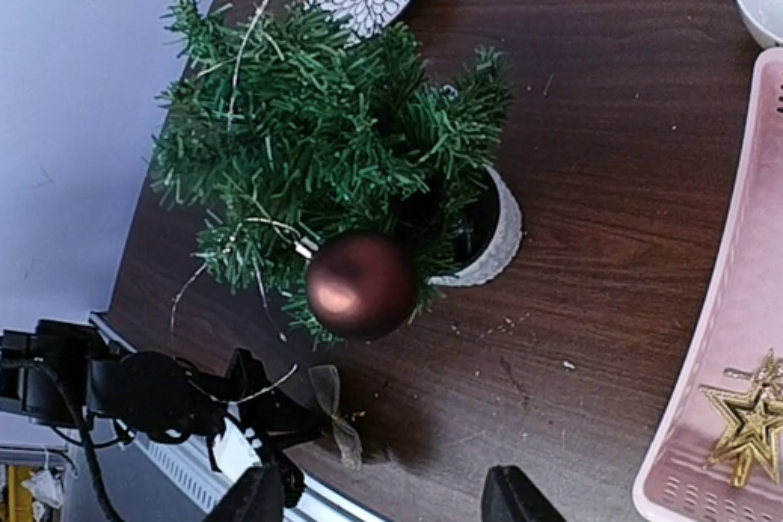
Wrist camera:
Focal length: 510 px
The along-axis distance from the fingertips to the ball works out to 11 cm.
